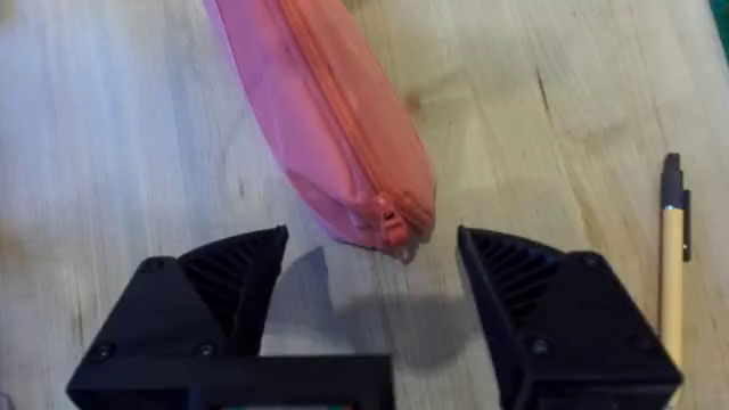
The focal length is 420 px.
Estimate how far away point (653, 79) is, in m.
0.270
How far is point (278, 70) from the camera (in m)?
0.208
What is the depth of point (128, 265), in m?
0.283
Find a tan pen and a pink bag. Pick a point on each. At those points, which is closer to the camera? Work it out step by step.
Tan pen: at (674, 195), depth ≈ 25.2 cm
Pink bag: at (343, 140), depth ≈ 19.8 cm
Compare the depths: 19.8 < 25.2
Closer: pink bag
